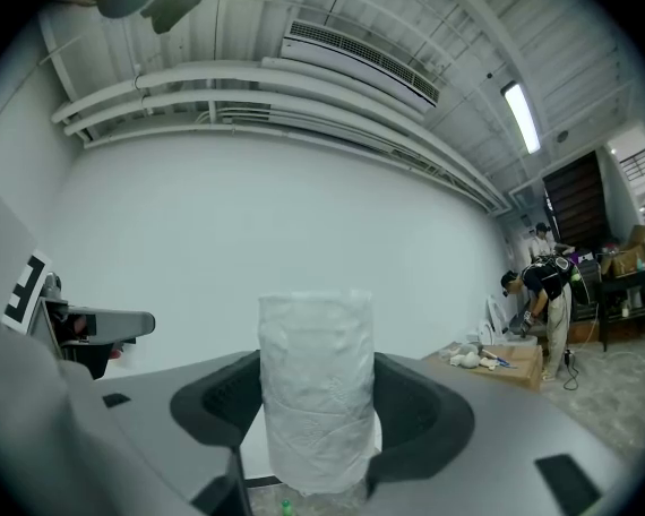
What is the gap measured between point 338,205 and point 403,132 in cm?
101.4

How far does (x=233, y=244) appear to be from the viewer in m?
0.906

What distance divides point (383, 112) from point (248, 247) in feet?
4.520

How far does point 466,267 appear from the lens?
1718 millimetres

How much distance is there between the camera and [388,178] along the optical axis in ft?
5.143

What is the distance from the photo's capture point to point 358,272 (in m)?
1.134

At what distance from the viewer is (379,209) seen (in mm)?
1381

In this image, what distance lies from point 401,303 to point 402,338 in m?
0.264

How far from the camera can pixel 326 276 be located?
3.424 feet

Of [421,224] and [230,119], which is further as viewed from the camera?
[421,224]

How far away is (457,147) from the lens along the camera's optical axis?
5.419 ft

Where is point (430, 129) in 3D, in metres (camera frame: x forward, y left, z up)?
(1.470, -1.188, 1.450)

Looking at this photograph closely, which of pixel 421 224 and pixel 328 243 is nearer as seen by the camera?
pixel 328 243

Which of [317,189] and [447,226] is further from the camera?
[447,226]

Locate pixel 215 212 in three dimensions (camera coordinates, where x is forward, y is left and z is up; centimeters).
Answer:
(91.6, 63.7, 27.9)

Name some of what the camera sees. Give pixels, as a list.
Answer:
- new white toilet paper roll (316, 390)

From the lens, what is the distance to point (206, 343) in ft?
2.339

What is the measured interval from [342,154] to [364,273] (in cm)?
108.5
